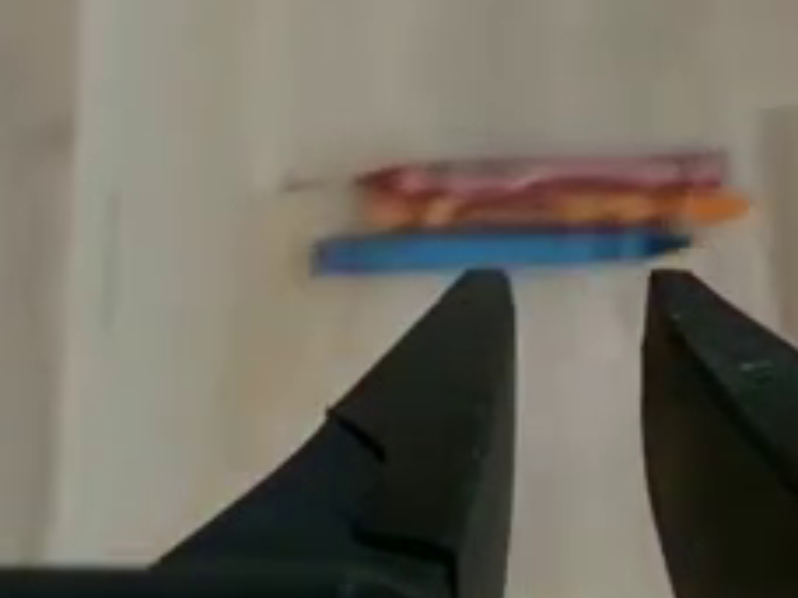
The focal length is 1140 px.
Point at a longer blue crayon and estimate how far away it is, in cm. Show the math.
Location: (376, 253)
Edge pixels: (312, 257), (690, 243)
Size in the image = sqrt((690 - 312)^2 + (257 - 243)^2) = 378 px
Real size ≈ 9.2 cm
Depth = focal length * real size / size in the image = 1140 * 9.2 / 378 = 27.7 cm
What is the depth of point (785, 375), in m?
0.083
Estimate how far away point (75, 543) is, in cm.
27.5
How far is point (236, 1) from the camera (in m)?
0.305
